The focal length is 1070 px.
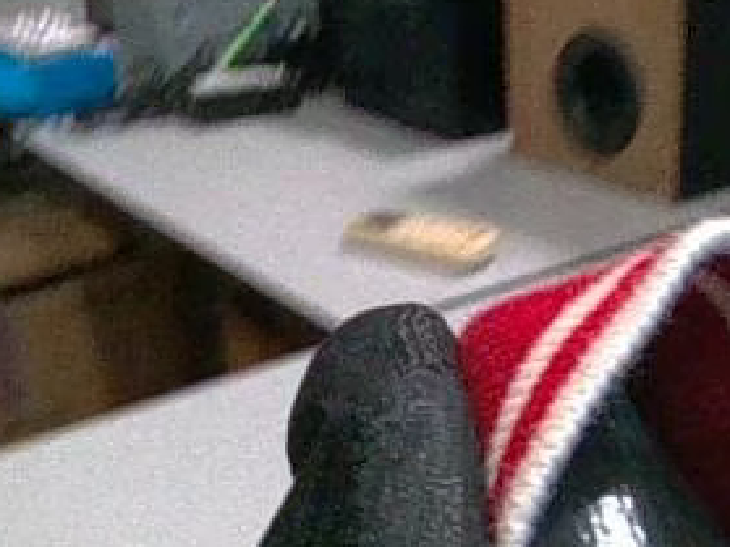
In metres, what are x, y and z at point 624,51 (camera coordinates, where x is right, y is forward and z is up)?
(0.214, 0.875, 0.183)

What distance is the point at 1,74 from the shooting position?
131.7cm

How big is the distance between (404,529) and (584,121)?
908 mm

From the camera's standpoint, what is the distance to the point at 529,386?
0.07m

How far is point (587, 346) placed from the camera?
0.227ft

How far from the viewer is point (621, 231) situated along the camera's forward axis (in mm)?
829

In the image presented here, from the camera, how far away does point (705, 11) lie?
2.718 ft

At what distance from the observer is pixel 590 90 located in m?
0.93

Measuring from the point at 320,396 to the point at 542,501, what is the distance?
0.02 m

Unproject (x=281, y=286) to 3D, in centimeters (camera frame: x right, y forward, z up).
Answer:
(-6.1, 78.5, -1.0)

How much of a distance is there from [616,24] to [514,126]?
17.0 cm

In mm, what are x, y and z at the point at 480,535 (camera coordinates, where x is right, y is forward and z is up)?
(7, 61, -15)

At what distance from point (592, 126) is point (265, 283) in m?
0.33

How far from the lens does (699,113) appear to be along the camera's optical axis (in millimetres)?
855

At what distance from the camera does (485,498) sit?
65 millimetres

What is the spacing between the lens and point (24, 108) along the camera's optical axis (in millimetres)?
1304
